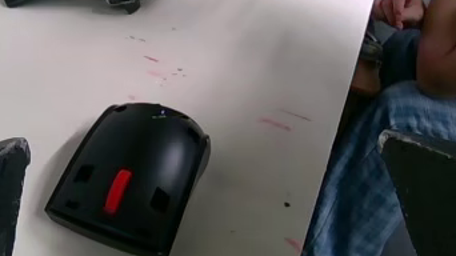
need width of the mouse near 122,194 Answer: 5.6 centimeters
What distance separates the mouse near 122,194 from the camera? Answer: 22.4 centimeters
